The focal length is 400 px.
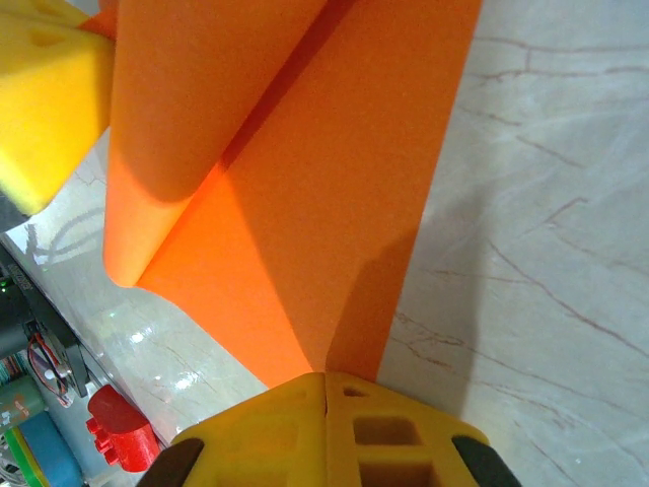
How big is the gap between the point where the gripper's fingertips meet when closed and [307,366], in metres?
0.008

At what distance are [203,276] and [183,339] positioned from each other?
0.141 ft

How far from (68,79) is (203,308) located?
0.071 m

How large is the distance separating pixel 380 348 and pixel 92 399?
260 mm

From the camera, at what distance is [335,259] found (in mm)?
77

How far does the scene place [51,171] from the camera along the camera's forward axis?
0.280ft

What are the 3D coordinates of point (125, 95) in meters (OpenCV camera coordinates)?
(-0.036, -0.027, 0.073)

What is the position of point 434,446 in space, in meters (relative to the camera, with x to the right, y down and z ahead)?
(0.018, 0.031, 0.061)

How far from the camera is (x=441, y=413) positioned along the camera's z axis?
0.071 metres

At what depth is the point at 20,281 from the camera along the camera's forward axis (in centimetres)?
34.5

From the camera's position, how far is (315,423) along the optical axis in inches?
2.68

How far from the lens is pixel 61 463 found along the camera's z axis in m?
0.681

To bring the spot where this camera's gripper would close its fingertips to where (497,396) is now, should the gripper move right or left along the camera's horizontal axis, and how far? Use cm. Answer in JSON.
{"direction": "right", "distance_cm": 2.7}

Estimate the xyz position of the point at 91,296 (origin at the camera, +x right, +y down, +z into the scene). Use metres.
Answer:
(-0.124, 0.028, 0.216)

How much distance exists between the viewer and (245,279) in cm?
10.1

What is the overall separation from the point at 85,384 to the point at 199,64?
34.1 centimetres

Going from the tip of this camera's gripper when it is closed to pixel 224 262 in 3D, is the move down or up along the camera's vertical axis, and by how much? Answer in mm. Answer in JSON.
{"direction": "up", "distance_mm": 31}

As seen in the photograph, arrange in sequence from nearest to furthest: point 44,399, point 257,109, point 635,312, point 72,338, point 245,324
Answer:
point 635,312, point 257,109, point 245,324, point 72,338, point 44,399

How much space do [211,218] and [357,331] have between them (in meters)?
0.047

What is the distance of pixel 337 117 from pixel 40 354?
386 mm

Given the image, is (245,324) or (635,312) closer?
(635,312)

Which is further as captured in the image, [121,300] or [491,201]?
[121,300]

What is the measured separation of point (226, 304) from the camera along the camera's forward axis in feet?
0.370

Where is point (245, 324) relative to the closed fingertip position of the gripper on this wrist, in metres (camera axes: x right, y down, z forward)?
(-0.022, -0.013, 0.017)

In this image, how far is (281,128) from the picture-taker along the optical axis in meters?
0.073

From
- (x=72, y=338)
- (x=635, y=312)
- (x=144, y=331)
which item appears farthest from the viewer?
(x=72, y=338)

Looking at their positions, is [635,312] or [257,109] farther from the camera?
[257,109]
